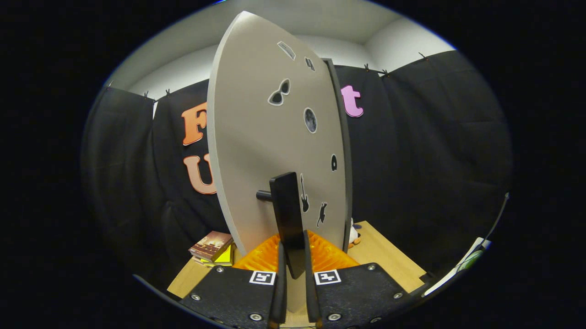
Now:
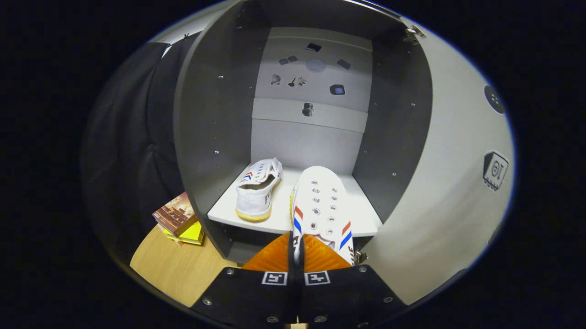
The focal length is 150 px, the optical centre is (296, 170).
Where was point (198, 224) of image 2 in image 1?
[228, 250]
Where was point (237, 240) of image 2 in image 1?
hidden
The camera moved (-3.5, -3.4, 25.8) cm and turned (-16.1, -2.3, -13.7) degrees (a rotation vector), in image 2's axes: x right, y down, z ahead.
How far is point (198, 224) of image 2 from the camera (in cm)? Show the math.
In image 1: (228, 250)
Lens distortion: too large to triangulate
Depth by eye: about 43.6 cm
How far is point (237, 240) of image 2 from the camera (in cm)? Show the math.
In image 1: hidden, so can't triangulate
Depth by eye: about 36.7 cm
